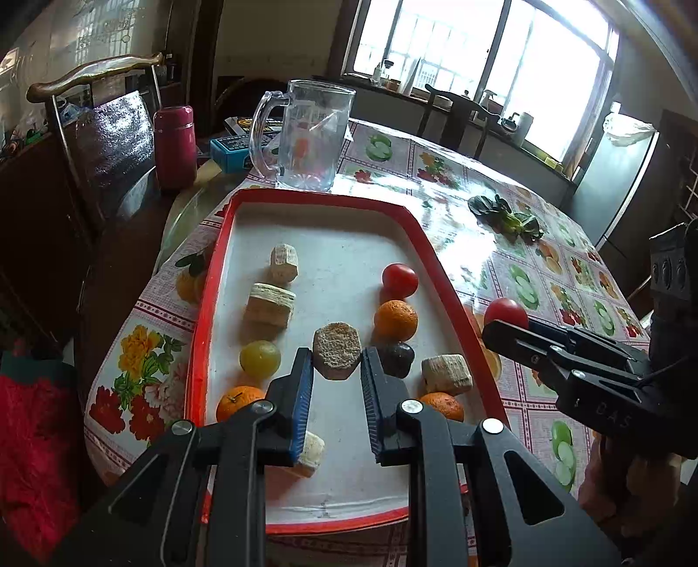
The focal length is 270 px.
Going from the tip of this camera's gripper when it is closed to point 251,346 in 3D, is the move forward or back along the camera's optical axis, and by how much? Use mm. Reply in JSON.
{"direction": "forward", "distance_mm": 33}

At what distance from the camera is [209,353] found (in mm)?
165

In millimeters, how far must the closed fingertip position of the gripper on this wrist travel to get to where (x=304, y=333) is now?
77

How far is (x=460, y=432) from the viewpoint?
70 millimetres

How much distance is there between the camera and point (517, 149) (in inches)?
49.73

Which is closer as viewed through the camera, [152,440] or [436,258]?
[152,440]

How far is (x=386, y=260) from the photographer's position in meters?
0.283

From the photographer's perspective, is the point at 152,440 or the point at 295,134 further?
the point at 295,134

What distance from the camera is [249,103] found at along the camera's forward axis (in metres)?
1.365

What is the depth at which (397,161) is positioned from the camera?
0.449 metres

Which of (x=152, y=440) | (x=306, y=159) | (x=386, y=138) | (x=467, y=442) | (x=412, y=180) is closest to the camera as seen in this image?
(x=467, y=442)

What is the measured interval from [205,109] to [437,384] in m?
1.887

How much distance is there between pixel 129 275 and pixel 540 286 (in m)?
0.556

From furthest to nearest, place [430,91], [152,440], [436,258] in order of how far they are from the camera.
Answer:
[430,91] → [436,258] → [152,440]

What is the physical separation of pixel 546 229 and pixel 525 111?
58.71 inches

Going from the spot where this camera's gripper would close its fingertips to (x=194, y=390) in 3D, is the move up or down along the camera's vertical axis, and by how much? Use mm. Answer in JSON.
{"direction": "down", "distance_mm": 24}

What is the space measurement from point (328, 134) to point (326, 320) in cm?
21.8

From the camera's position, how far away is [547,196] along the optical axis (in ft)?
4.510

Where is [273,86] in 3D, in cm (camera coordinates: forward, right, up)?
(129.6, -38.4, 124.0)

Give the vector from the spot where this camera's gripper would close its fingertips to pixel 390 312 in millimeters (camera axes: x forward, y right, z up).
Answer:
(70, 42, 15)

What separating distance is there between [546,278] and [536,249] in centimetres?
7.9

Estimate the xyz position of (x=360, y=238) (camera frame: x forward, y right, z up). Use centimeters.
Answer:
(29.7, 2.8, 5.4)

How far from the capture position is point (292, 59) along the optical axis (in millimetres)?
1179

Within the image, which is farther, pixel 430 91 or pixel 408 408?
pixel 430 91

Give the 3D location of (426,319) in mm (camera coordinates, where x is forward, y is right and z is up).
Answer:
(237, 84, -31)

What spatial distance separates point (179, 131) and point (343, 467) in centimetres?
44.2

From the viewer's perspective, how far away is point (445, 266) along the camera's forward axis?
304mm
